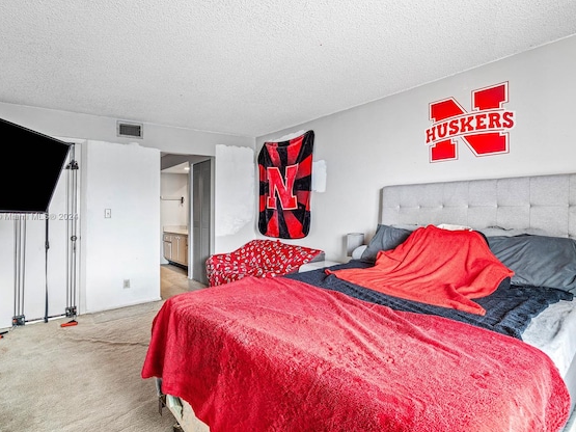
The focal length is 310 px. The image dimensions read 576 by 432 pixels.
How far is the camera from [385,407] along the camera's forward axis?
2.72 feet

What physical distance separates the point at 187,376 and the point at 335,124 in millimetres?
3195

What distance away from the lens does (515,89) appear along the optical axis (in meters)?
2.42

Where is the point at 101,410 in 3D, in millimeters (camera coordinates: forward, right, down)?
(1919, -1175, 1222)

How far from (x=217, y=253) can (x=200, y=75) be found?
2735mm

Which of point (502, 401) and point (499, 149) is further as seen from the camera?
point (499, 149)

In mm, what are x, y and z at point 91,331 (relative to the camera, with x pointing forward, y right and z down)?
(3155, -2029, 1195)

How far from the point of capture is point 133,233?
4.03m

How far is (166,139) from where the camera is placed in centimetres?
433

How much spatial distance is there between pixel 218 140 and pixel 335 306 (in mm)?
3772

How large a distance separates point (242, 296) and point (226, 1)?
1.68 metres

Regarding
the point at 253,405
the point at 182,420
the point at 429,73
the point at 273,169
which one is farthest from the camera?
the point at 273,169

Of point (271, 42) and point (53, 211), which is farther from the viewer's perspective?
point (53, 211)

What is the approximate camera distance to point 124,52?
2278mm

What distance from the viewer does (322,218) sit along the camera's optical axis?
4.03 meters

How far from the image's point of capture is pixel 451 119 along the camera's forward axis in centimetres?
276

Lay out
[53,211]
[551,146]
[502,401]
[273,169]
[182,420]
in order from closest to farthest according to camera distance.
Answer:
[502,401] < [182,420] < [551,146] < [53,211] < [273,169]

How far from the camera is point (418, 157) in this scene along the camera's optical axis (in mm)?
3011

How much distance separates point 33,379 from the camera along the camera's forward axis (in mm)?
2249

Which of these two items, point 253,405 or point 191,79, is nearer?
point 253,405

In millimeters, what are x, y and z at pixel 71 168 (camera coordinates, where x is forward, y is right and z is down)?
(3727, -2652, -577)

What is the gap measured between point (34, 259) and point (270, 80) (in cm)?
334

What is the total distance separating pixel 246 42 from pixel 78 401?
2.67 m
